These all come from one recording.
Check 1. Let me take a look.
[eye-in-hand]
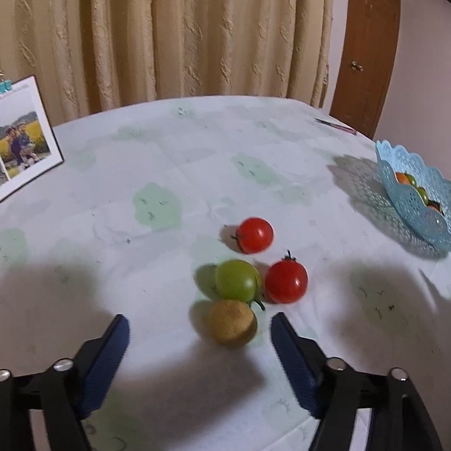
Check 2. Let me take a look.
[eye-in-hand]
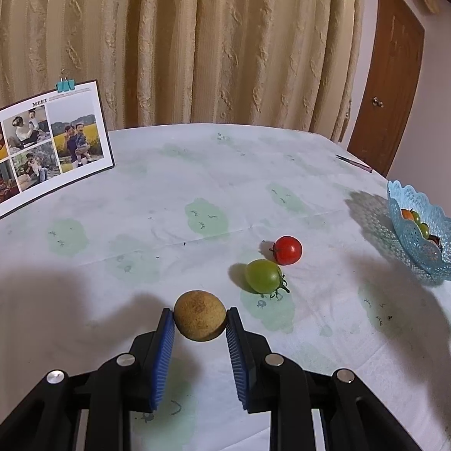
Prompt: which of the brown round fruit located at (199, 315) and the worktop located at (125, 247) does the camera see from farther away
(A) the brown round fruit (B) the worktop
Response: B

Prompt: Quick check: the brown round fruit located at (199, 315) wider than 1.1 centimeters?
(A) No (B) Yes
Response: B

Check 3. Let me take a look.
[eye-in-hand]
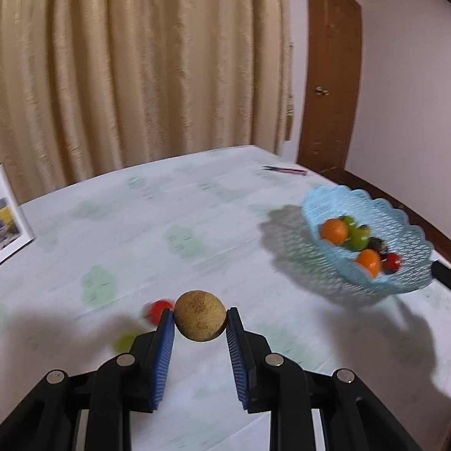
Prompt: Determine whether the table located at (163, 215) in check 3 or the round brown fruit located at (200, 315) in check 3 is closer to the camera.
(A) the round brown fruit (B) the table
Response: A

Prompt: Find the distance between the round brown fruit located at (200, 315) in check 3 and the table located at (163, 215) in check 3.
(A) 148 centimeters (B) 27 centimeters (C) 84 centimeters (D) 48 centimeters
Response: B

